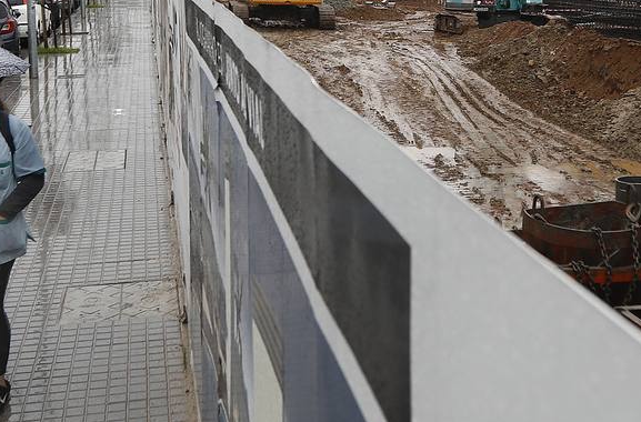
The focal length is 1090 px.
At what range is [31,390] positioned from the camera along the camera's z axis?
21.8 feet

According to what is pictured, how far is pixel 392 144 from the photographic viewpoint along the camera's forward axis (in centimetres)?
129

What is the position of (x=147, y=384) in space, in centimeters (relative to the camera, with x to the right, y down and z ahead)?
(-103, 103, 672)

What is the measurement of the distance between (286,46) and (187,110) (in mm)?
22421

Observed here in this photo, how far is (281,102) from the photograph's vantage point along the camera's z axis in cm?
226

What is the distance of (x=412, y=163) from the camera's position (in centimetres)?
116

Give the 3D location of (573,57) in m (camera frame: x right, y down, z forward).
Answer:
(5.29, -3.20, 22.38)

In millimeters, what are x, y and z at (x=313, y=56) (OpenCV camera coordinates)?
(-158, -3702, 25895)

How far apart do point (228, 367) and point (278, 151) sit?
1493mm

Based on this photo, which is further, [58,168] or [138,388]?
[58,168]

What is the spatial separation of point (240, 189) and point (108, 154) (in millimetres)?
10951

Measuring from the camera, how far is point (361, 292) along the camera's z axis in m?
1.48

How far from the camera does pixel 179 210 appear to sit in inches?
298

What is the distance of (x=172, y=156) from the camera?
31.1ft

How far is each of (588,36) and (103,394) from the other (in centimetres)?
1863

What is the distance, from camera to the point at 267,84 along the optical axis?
2513 millimetres

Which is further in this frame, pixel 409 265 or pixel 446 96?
pixel 446 96

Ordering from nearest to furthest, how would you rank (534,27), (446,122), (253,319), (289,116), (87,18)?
1. (289,116)
2. (253,319)
3. (446,122)
4. (534,27)
5. (87,18)

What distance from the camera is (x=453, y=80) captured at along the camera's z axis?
23.1m

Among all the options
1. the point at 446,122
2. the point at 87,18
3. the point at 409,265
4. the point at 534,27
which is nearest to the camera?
the point at 409,265

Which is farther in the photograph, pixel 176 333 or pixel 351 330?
pixel 176 333

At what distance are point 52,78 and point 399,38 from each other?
12.5 m

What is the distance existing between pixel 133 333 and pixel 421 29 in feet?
94.6
